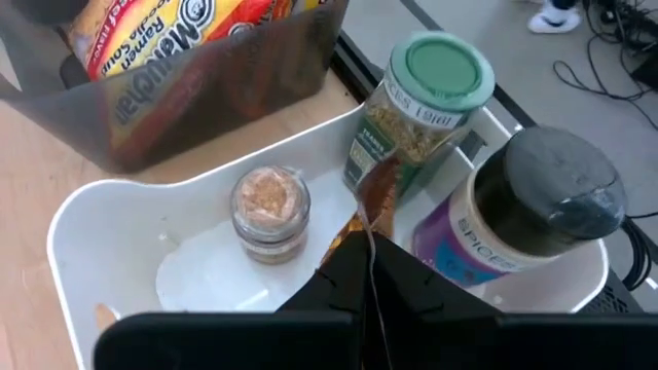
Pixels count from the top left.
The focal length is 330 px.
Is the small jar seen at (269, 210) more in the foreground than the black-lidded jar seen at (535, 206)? Nope
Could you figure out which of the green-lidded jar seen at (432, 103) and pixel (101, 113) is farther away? Pixel (101, 113)
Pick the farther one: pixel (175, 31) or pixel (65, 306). Pixel (175, 31)
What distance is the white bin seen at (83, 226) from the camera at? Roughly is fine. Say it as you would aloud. Thirteen centimetres
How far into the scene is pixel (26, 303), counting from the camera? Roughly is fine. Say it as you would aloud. Eighteen centimetres
